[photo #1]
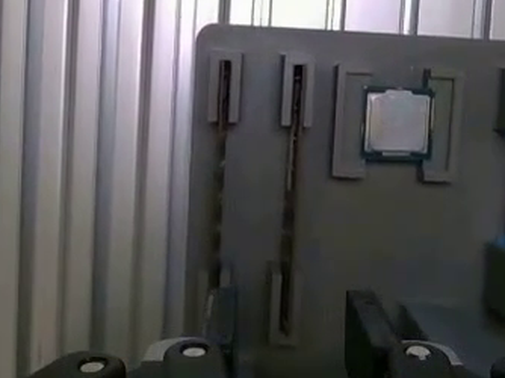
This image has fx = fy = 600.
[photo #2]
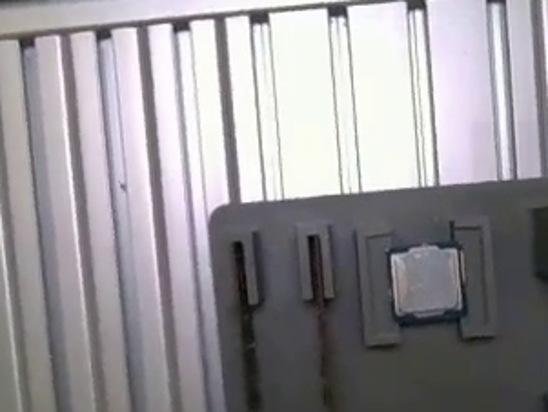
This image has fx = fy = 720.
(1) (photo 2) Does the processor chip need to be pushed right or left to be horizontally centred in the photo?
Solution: left
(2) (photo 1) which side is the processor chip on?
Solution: right
